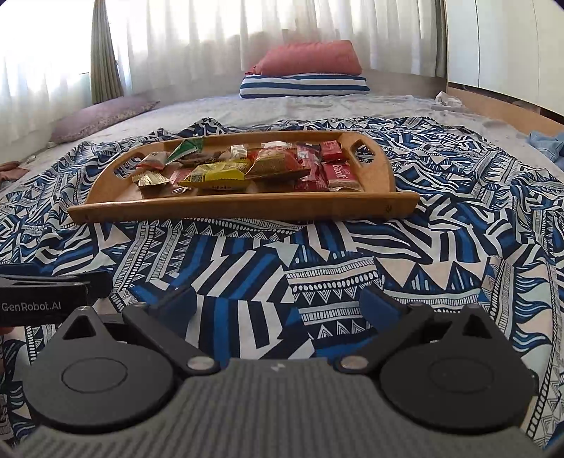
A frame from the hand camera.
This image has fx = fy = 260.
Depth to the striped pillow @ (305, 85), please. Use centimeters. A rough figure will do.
114 cm
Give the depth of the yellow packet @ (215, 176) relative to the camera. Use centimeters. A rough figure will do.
26 cm
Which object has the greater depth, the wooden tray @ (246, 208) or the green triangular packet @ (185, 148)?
the green triangular packet
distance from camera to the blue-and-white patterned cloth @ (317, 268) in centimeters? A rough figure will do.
18 cm
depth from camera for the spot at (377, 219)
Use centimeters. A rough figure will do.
23 cm
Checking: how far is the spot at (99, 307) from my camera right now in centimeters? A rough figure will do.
15 cm
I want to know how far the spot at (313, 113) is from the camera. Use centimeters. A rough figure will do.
72 cm
